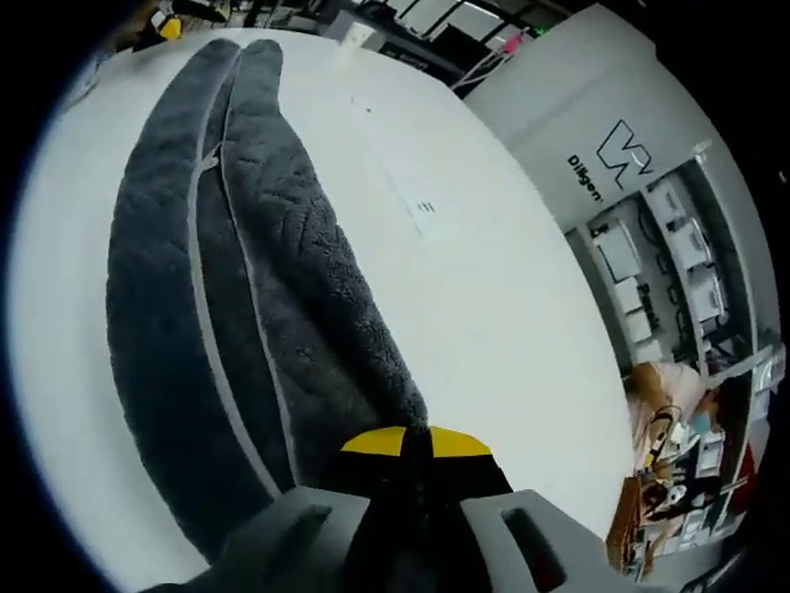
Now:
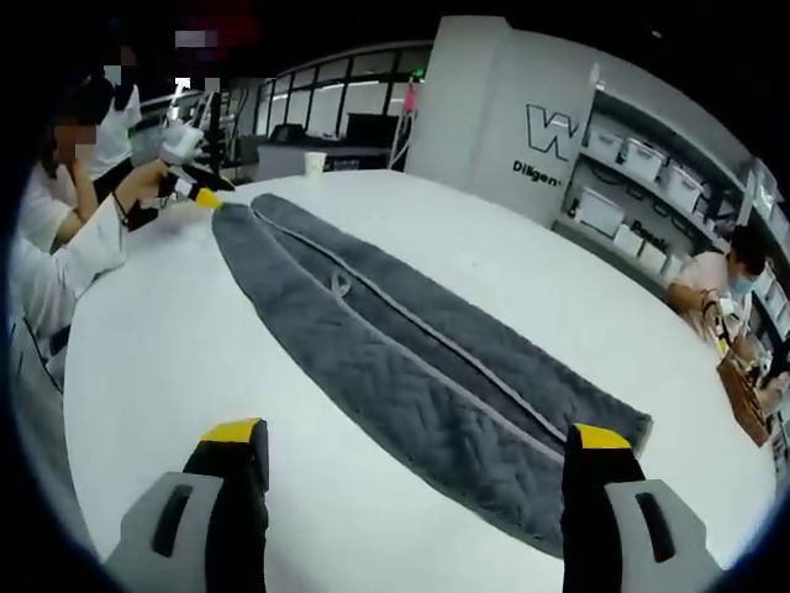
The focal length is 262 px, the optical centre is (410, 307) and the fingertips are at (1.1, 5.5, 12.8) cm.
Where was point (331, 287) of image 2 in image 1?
[205, 155]
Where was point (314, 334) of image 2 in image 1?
[134, 206]
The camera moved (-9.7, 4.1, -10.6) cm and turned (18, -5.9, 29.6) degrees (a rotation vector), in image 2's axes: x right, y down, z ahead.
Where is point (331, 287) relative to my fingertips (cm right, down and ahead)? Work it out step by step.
Same point in image 1: (205, 155)
Lens distortion: too large to triangulate
Estimated depth ~ 28.5 cm
Right of the camera ~ -8.9 cm
Down from the camera ~ -2.3 cm
Offset = (right, down, depth) - fingertips = (-8.9, -2.3, 28.5) - (1.1, 5.5, 12.8) = (-10.0, -7.8, 15.7) cm
Between the fingers? no
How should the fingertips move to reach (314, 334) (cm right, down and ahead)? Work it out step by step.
Same point in image 1: (134, 206)
Lens distortion: too large to triangulate
Estimated depth ~ 22.5 cm
Right of the camera ~ -8.7 cm
Down from the camera ~ 2.4 cm
Offset = (right, down, depth) - fingertips = (-8.7, 2.4, 22.5) - (1.1, 5.5, 12.8) = (-9.8, -3.1, 9.7) cm
Between the fingers? no
